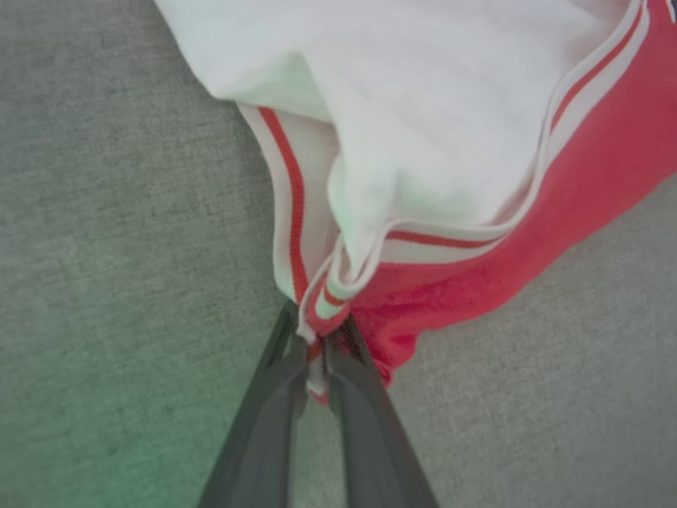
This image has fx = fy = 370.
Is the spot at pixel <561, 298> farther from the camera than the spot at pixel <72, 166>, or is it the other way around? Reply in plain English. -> Of the spot at pixel <561, 298> and the spot at pixel <72, 166>, the more remote from the camera is the spot at pixel <561, 298>.
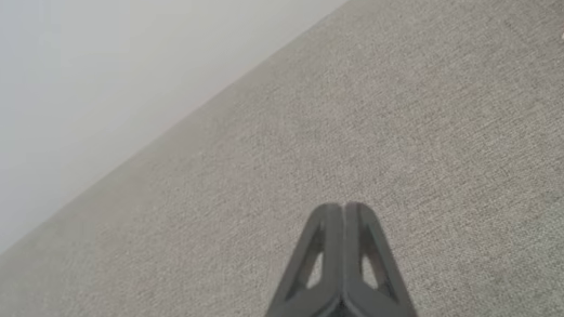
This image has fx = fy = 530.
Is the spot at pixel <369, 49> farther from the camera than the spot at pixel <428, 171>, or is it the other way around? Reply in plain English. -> Of the spot at pixel <369, 49> and the spot at pixel <428, 171>, the more remote from the camera is the spot at pixel <369, 49>.
